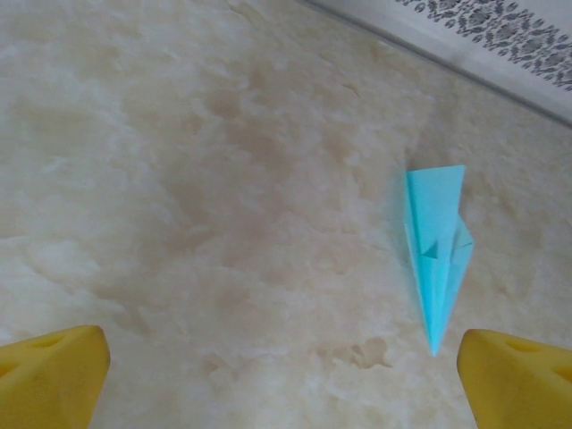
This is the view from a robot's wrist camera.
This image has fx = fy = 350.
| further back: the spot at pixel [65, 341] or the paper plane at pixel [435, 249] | the paper plane at pixel [435, 249] |
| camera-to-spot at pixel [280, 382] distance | 27.7 cm |
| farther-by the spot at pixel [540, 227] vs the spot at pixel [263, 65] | 11.7 cm |
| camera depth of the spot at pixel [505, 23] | 52.5 cm |
